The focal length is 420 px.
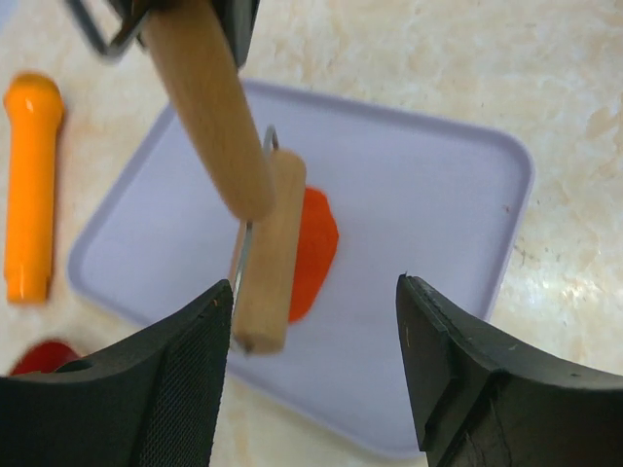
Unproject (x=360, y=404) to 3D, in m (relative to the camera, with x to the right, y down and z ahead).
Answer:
(0.029, 0.101, 0.247)

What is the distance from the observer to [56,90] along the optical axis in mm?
418

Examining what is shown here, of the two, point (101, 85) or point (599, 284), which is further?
point (101, 85)

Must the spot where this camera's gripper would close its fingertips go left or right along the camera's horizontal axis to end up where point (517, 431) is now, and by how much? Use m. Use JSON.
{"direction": "right", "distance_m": 0.027}

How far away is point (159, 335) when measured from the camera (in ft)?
0.309

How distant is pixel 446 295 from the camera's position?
26.1 cm

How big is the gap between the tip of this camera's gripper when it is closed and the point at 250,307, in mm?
44

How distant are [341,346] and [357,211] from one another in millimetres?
95

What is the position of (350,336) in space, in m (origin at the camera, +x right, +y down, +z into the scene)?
(0.025, 0.065, 0.265)

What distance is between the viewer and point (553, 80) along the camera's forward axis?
1.008 ft

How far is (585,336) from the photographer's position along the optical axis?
0.765ft

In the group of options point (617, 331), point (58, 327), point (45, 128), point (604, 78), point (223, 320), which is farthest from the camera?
point (45, 128)

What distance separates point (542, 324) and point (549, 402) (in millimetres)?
218

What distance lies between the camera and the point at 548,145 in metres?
0.287

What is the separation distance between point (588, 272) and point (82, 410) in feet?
0.902

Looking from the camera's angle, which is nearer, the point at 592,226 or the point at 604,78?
the point at 592,226

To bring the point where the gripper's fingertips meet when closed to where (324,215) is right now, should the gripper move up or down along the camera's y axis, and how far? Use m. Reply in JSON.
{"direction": "up", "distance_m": 0.032}

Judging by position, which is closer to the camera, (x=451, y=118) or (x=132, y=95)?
(x=451, y=118)

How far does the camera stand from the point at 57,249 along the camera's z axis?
361 millimetres

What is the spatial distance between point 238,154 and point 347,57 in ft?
0.871

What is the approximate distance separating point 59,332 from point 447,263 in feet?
0.958

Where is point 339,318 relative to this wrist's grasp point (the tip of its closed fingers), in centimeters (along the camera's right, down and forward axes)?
(1.5, 3.6, 12.2)

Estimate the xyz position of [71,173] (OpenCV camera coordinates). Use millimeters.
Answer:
(-225, -56, 397)

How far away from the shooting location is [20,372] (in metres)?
0.299

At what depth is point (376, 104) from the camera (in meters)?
0.330

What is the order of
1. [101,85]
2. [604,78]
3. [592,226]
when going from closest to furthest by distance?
[592,226] < [604,78] < [101,85]

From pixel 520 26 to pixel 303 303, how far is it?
0.926ft
